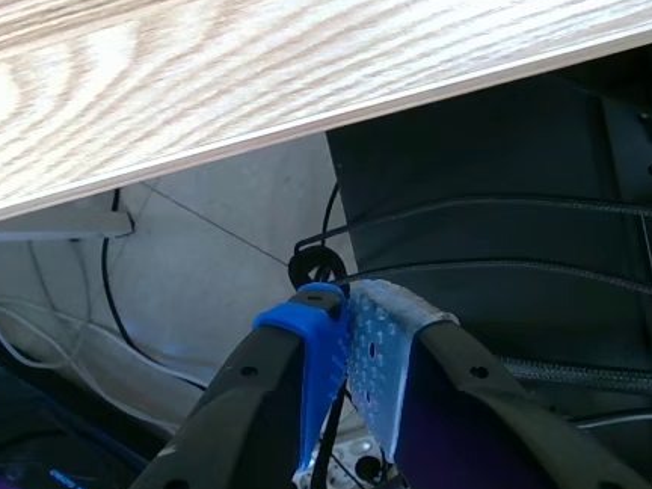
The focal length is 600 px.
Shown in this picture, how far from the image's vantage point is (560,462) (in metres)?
0.069

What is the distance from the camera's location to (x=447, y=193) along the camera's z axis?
0.368 metres

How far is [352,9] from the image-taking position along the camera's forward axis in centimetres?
14.1

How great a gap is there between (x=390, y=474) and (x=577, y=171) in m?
0.612

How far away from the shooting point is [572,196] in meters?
0.360

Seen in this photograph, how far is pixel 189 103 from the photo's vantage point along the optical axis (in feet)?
0.472

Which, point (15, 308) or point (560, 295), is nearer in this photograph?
point (560, 295)

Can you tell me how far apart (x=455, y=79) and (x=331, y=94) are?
0.029 m

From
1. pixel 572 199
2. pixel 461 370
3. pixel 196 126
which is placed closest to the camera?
pixel 461 370

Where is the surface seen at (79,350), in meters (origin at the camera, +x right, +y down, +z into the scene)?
(-0.380, 0.164, 0.889)

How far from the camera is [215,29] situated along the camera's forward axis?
0.143 meters

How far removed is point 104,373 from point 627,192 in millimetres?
778

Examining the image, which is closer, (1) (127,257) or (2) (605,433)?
(2) (605,433)

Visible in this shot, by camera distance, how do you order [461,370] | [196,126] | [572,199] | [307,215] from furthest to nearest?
[307,215]
[572,199]
[196,126]
[461,370]

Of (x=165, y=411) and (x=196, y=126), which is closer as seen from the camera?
(x=196, y=126)

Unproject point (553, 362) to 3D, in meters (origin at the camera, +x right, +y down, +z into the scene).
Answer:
(0.130, 0.068, 0.342)

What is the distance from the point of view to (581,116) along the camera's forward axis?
0.358 metres

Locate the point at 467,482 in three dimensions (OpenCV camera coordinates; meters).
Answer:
(0.020, 0.035, 0.085)

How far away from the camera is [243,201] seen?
34.18 inches

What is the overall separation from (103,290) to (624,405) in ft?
2.433

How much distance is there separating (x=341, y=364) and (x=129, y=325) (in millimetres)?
826

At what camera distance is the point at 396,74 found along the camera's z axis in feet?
0.461
